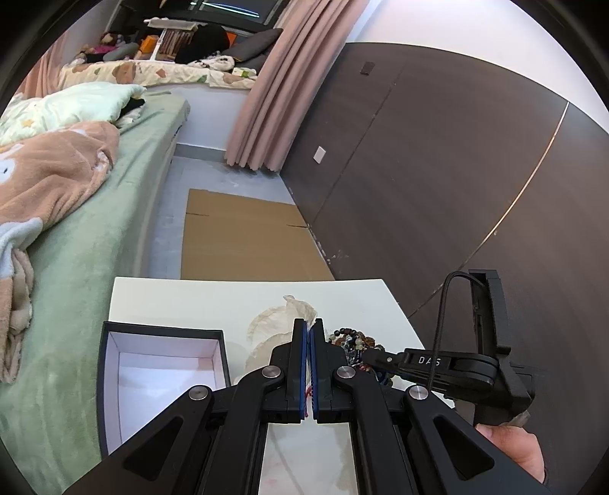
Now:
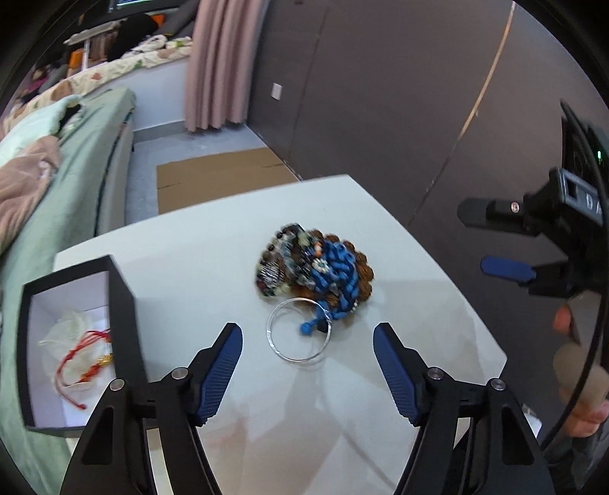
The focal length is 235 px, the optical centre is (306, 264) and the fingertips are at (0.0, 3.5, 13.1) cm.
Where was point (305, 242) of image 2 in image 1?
[360, 347]
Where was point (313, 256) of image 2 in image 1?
[362, 358]
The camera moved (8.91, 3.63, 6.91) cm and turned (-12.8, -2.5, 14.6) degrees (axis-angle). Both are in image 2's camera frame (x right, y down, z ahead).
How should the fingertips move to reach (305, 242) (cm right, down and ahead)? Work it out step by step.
Same point in image 1: (360, 347)
Lens distortion: too large to triangulate
Estimated depth ≈ 19.6 cm
Right of the camera = (x - centre x) × depth / focal length = (305 - 306) × 19.6 / 235 = -0.1 cm
Down from the camera = (y - centre y) × depth / focal length = (242 - 264) × 19.6 / 235 = -1.8 cm
From the fingertips = (right, down, depth) - fingertips = (-0.1, -1.8, 19.6) - (0.0, 3.5, 13.1) = (-0.1, -5.3, 6.5) cm
Between the fingers? no
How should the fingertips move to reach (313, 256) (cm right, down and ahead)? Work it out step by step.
Same point in image 1: (362, 358)
Lens distortion: too large to triangulate
Estimated depth ≈ 19.3 cm
Right of the camera = (x - centre x) × depth / focal length = (313 - 306) × 19.3 / 235 = 0.6 cm
Down from the camera = (y - centre y) × depth / focal length = (256 - 264) × 19.3 / 235 = -0.7 cm
From the fingertips = (right, down, depth) - fingertips = (0.6, -0.7, 19.3) - (0.0, 3.5, 13.1) = (0.6, -4.2, 6.2) cm
Between the fingers? no
